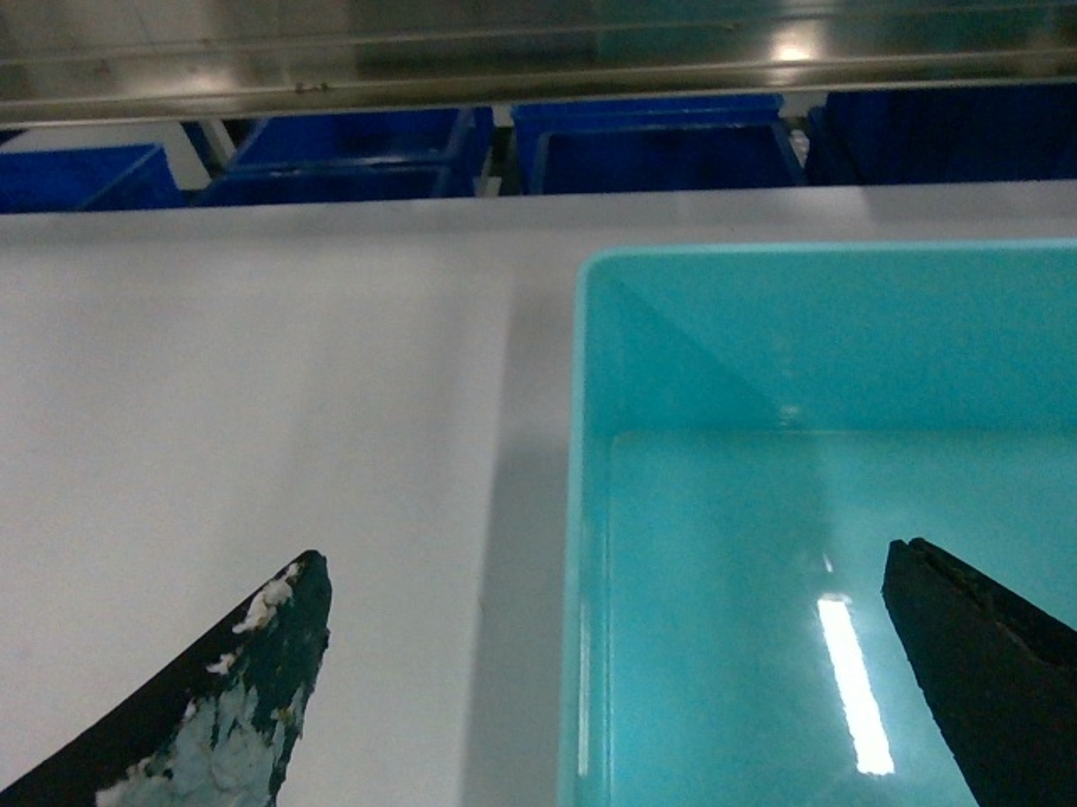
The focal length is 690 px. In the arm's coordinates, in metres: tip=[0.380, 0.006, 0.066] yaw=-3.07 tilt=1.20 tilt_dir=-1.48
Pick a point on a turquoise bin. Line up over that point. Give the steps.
Turquoise bin: pixel (791, 411)
Where the gripper would land: (616, 772)
Gap right in the image ≈ 0.081 m
Gap up in the image ≈ 0.129 m
Image right, in the arm's axes = (cos(yaw), sin(yaw)) = (cos(-3.07), sin(-3.07)) = (-0.997, -0.072)
Image up, in the arm's axes = (-sin(yaw), cos(yaw)) = (0.072, -0.997)
Move = gap right · image right + gap up · image up = 0.081 · (-0.997, -0.072) + 0.129 · (0.072, -0.997) = (-0.071, -0.134) m
Goal = tip + move = (0.380, 0.006) + (-0.071, -0.134) = (0.309, -0.128) m
Length of the move = √((-0.071)² + (-0.134)²) = 0.152 m
Lined up to begin with (within 0.02 m)? 0.152 ≥ 0.02, so no
